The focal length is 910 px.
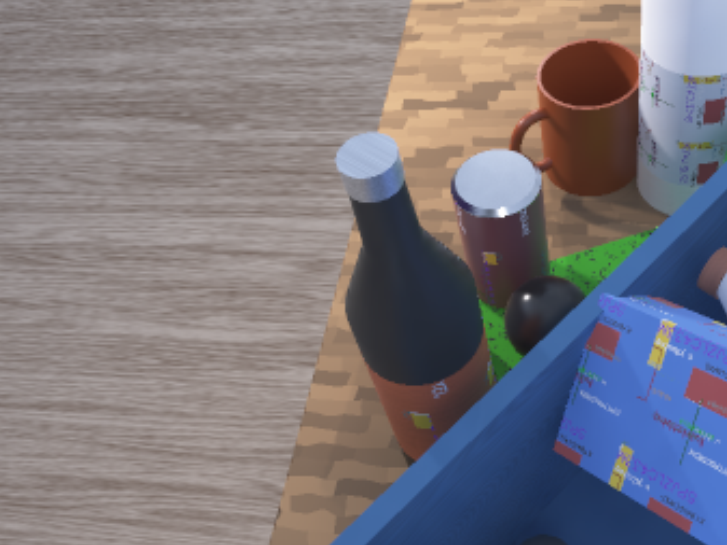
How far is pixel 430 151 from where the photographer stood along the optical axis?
2.778 ft

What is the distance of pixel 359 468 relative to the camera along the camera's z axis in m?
0.667

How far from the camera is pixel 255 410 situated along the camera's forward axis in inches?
69.22

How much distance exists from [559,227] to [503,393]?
30.9cm

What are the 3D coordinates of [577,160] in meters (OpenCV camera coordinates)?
(0.178, -0.094, 0.742)

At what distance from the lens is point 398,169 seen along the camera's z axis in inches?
16.84

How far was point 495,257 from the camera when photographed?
0.663 metres

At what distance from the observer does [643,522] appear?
590 millimetres

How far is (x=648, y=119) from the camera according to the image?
2.239 feet

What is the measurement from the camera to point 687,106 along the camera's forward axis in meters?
0.641

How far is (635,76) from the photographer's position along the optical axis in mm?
728

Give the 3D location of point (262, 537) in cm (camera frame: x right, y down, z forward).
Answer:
(-17.1, 45.6, 159.9)

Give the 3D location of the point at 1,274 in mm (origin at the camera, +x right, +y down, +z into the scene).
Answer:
(-800, 4, 2125)
